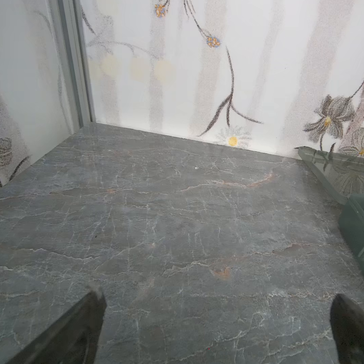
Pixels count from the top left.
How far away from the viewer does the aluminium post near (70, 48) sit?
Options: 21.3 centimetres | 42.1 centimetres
42.1 centimetres
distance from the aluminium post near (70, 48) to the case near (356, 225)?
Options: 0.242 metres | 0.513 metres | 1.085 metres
0.513 metres
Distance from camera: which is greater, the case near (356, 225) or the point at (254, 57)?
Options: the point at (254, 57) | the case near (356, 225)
the point at (254, 57)
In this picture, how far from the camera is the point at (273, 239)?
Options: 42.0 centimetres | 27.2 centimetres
27.2 centimetres
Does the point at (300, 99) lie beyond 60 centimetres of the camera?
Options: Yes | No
No
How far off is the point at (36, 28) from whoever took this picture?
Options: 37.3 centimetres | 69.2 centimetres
37.3 centimetres
